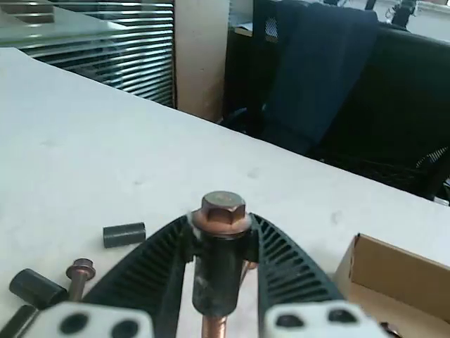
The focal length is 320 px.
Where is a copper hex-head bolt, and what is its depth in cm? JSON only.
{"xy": [222, 216], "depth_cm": 11.5}
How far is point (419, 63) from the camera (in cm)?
58.6
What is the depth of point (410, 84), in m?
0.60
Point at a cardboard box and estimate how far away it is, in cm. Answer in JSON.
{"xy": [401, 286], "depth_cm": 27.2}
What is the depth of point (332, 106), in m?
0.61
